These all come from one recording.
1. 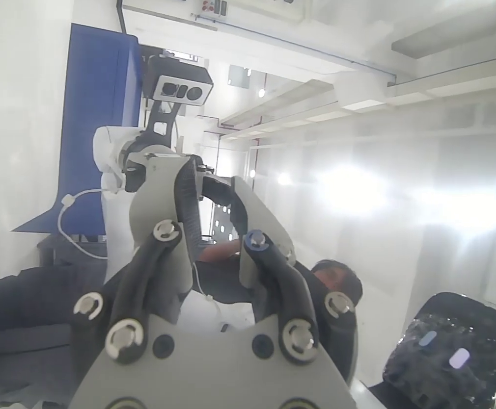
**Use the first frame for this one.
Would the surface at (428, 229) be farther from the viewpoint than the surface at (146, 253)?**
yes

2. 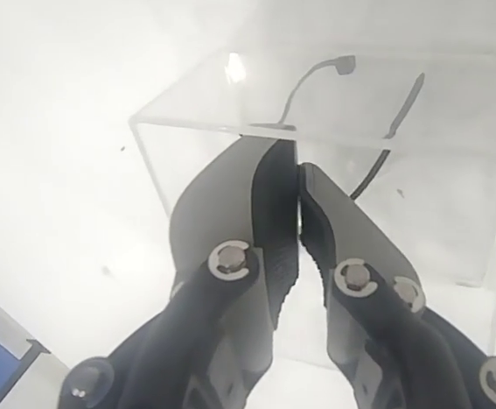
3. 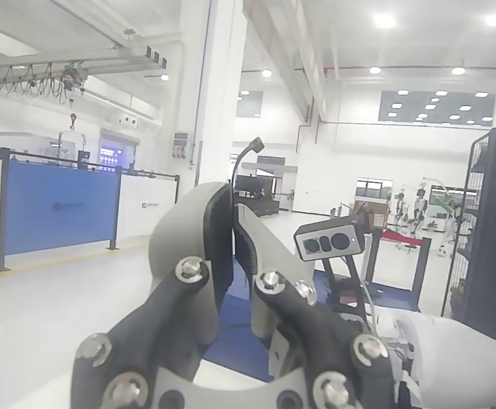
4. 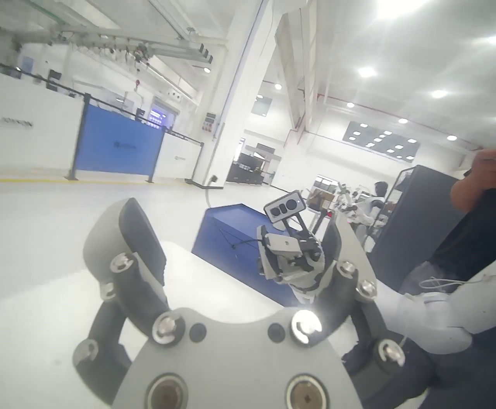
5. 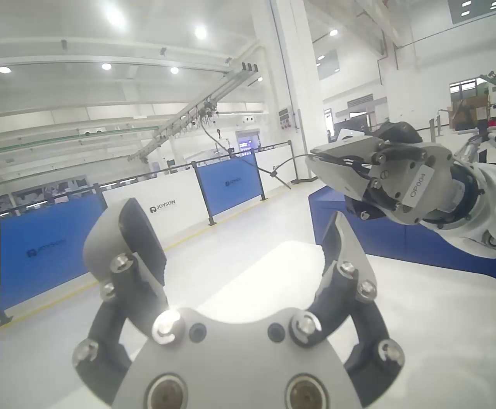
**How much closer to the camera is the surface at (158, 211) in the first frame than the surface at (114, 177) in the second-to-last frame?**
3.15 metres

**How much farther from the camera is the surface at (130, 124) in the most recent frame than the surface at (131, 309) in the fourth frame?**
4.92 metres

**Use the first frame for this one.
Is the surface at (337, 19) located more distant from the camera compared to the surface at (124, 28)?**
yes

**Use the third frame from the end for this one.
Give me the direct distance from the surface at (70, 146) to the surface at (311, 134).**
5.70 metres

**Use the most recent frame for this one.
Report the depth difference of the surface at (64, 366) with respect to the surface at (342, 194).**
0.49 metres

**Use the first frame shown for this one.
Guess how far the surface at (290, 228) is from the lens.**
6.70 metres

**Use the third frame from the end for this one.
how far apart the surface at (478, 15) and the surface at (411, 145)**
2.84 metres

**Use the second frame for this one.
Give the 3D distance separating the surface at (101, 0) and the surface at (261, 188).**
0.09 metres

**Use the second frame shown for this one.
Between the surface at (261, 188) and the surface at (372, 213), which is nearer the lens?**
the surface at (261, 188)

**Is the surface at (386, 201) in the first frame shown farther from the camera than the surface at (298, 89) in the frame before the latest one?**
no

